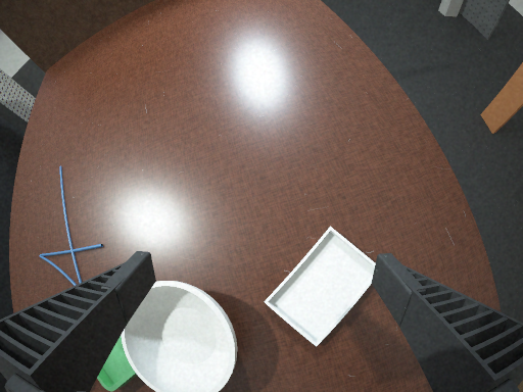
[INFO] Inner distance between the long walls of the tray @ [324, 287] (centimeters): 6 centimeters
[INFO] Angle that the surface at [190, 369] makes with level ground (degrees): 31°
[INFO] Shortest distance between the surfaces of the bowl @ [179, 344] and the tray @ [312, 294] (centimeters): 4 centimeters
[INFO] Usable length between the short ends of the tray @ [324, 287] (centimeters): 9 centimeters
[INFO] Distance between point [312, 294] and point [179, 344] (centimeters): 15 centimeters
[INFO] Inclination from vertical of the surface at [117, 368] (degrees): 90°
